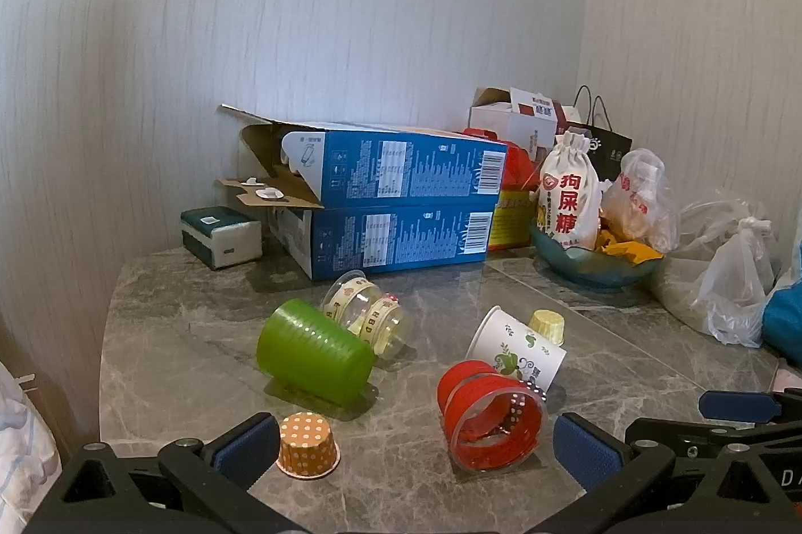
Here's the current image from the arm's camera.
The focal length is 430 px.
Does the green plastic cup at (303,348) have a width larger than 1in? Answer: yes
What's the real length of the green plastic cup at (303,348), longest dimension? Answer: ~10cm
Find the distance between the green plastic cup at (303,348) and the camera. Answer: ~34cm
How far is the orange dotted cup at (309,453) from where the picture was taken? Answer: ~28cm
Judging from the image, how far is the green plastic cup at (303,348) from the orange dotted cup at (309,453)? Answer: ~9cm
